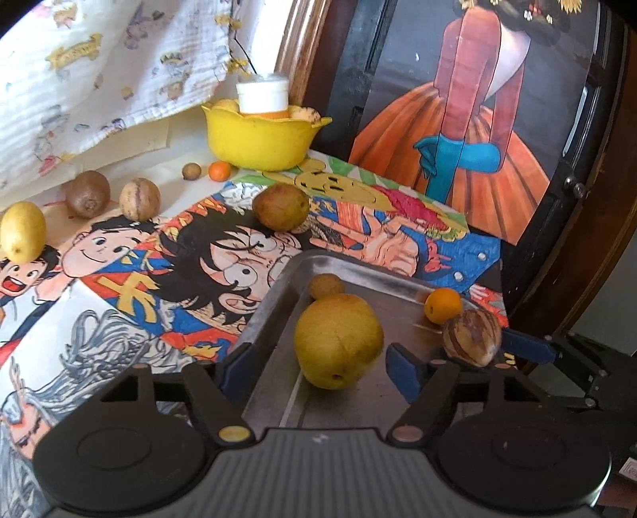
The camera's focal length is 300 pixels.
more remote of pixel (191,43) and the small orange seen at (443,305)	pixel (191,43)
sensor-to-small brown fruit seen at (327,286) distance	236 mm
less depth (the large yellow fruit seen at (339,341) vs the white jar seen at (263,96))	the large yellow fruit
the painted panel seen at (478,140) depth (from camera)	670 mm
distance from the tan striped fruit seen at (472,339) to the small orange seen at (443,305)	54 mm
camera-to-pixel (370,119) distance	715 mm
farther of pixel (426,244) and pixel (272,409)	pixel (426,244)
